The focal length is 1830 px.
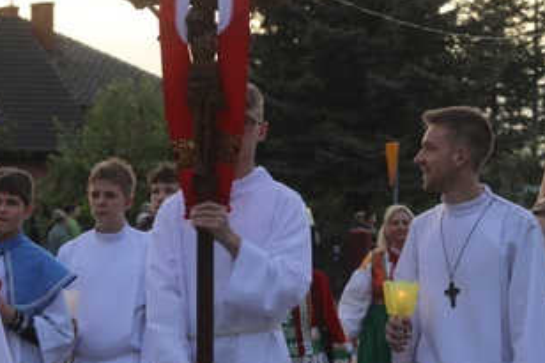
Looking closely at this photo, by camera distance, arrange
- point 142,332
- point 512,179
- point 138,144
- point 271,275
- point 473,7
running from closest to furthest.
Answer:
point 271,275, point 142,332, point 138,144, point 473,7, point 512,179

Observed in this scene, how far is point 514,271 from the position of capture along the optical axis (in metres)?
6.55

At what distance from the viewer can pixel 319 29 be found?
40.6m

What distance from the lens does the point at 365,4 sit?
41.1 metres

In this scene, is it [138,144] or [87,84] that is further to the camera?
[87,84]

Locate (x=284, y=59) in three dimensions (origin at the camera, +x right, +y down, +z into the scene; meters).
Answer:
(0.26, -2.76, 41.39)

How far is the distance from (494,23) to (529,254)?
132 feet

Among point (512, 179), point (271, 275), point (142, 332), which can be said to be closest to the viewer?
point (271, 275)

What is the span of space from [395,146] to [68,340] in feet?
55.7

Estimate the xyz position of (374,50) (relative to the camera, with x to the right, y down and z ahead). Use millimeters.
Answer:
(2280, -2935, 40956)

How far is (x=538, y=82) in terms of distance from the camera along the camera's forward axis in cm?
7844

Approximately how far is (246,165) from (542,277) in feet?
3.79

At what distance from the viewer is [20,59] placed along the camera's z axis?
5357cm

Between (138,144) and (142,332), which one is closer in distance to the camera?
(142,332)

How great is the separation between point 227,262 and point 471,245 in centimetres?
89

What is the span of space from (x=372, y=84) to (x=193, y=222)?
34636 millimetres

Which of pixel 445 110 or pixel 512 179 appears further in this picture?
pixel 512 179

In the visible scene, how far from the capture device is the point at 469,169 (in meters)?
6.72

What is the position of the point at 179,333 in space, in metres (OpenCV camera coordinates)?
(-0.33, 0.54, 6.51)

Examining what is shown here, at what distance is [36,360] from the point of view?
28.5 feet

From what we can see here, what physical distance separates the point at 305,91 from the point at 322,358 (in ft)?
96.6

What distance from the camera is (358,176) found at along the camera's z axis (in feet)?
135

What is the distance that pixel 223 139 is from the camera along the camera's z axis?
253 inches
